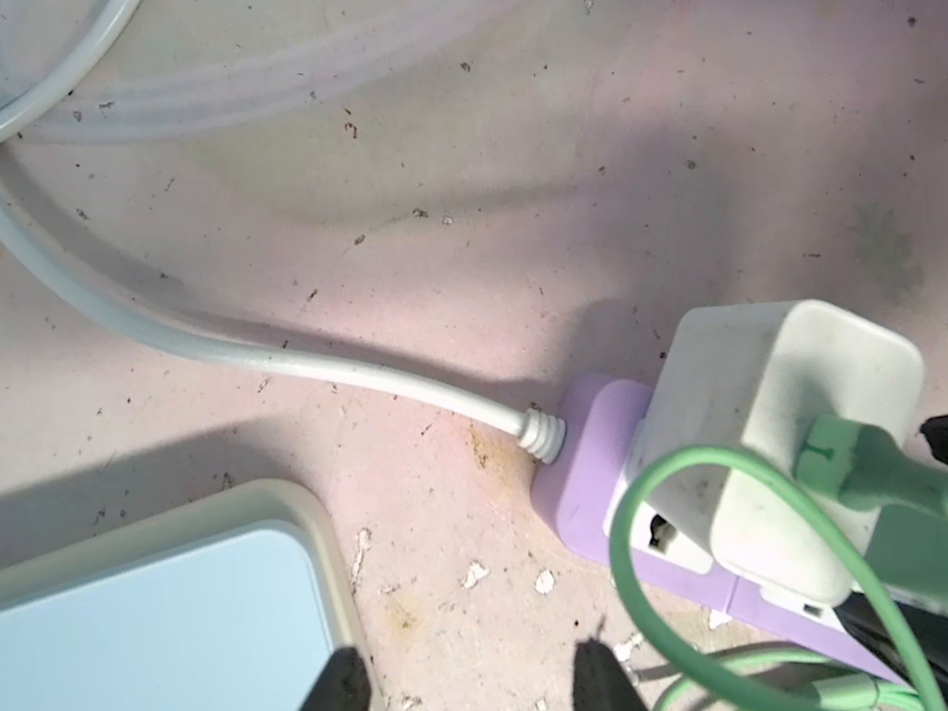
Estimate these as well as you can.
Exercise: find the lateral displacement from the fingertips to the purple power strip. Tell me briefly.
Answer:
Just about 3.9 cm to the right.
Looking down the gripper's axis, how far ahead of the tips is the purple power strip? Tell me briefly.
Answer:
About 9.2 cm along the axis.
